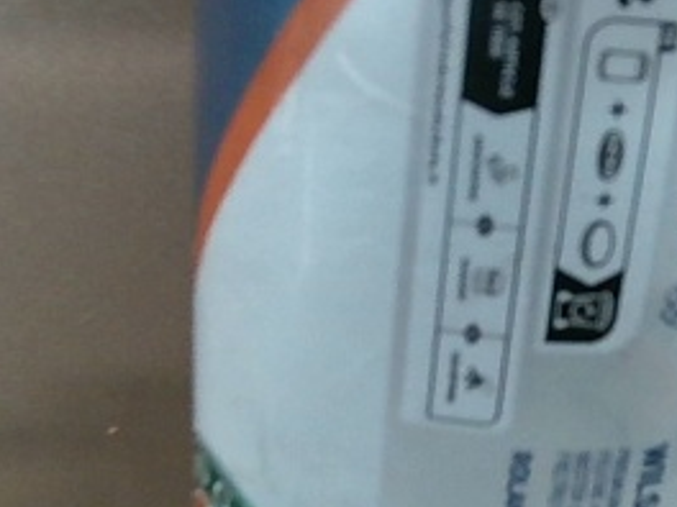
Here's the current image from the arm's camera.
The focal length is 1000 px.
Find the distance between the can at (532, 265) and the point at (342, 341).
2.1 centimetres
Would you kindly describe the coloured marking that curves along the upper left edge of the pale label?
An orange curved stripe
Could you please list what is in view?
A labelled container and a plain brown surface
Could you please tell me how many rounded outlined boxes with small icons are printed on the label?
Two
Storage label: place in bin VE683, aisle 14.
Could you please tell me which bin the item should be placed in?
VE683
